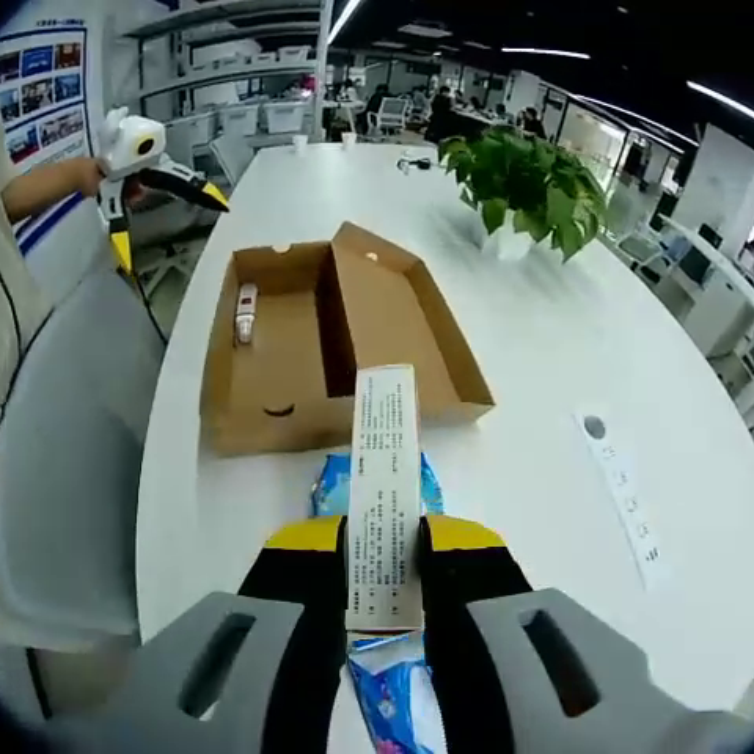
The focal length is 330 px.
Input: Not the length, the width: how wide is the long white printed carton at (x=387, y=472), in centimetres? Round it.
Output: 3 centimetres.
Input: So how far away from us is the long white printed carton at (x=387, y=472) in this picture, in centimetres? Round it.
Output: 12 centimetres.
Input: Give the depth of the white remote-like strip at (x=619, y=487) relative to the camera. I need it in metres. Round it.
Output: 0.34 metres.
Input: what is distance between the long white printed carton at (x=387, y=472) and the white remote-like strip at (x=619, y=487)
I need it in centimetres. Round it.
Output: 40 centimetres.
